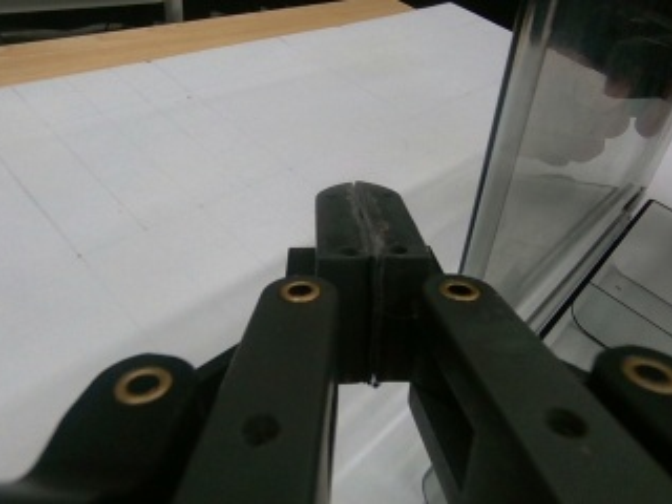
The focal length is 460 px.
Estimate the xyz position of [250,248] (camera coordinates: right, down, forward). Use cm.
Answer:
(-4.0, -0.1, 21.4)

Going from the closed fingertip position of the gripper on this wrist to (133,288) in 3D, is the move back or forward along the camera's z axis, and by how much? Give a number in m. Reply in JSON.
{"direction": "forward", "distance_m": 0.078}

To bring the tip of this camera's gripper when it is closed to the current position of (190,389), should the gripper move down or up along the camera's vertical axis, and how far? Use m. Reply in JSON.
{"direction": "down", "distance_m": 0.023}

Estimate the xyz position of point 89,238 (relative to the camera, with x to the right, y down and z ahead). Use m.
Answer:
(-0.109, -0.006, 0.200)

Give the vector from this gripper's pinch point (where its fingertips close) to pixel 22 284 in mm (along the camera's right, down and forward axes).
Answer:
(-127, 17, 69)

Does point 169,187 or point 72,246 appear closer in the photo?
point 72,246

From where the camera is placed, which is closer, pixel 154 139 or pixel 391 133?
pixel 154 139

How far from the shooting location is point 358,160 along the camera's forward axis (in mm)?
283

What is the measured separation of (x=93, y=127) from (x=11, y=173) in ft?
0.179

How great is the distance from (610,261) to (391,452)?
7.08 inches

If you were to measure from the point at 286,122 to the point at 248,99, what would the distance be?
3.5 cm

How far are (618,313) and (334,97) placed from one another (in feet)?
0.757

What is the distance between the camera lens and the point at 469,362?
0.201 ft

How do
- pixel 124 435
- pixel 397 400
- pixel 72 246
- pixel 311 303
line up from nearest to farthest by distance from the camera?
pixel 124 435 → pixel 311 303 → pixel 397 400 → pixel 72 246

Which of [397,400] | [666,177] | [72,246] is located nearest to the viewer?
[397,400]

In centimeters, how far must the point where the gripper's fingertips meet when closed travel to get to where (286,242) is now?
11.7

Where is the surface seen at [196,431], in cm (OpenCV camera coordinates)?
(-1.9, 2.4, 6.0)

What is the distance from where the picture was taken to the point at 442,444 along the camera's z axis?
7.4 centimetres

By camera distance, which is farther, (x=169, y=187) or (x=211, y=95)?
(x=211, y=95)

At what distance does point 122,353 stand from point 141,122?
6.26 inches

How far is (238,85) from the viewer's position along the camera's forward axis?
1.062 ft

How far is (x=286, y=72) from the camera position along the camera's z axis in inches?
13.79

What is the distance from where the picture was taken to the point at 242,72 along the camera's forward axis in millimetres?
339

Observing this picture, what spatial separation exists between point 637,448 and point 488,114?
14.02 inches

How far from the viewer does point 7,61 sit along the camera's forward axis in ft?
1.003

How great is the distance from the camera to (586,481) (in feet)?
0.146

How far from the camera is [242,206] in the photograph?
23.3cm
